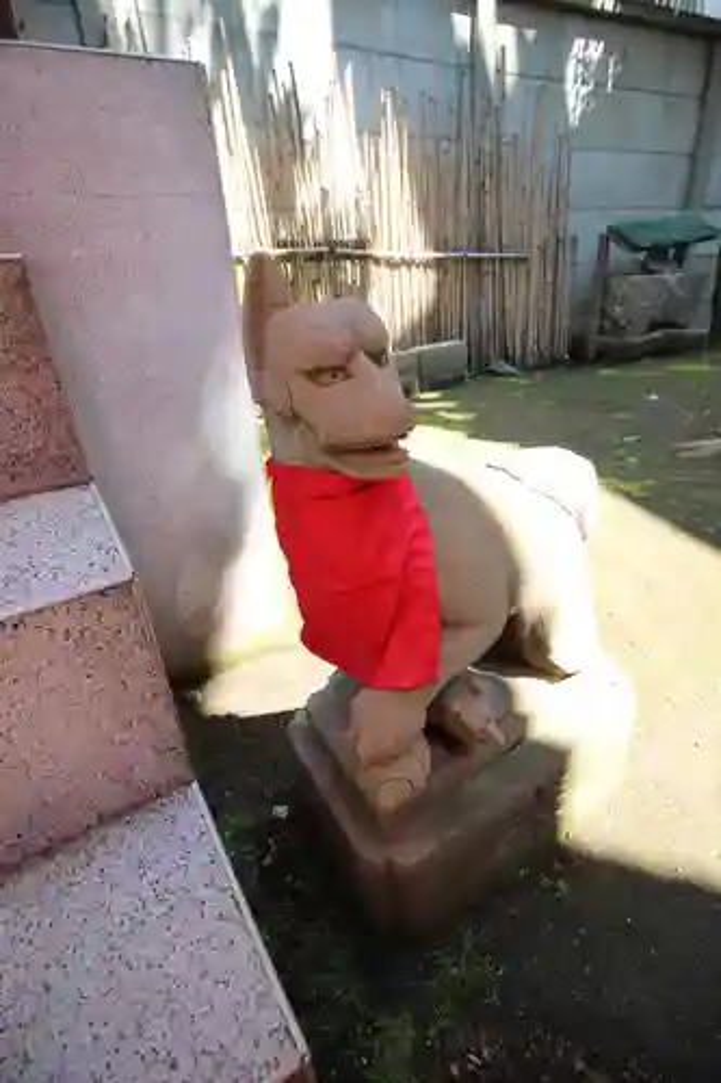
[request] Guess the length of the red cloth bib seen at (360,572). Give it in meters.
[reply] 0.27 m
[request] Identify whichever of the red cloth bib seen at (360,572) and the dark tarp cover seen at (663,232) lies farther from the camera.
[reply] the dark tarp cover
[request] depth from camera for the komainu statue seen at (408,549)
Give it in meters.
[reply] 0.94 m
[request] Please compute the straight-line distance between the red cloth bib seen at (360,572) and the bamboo fence seen at (410,215). Give it in meters.
[reply] 2.11 m
[request] depth from camera for the bamboo fence seen at (410,215)
Give it in meters.
[reply] 2.75 m
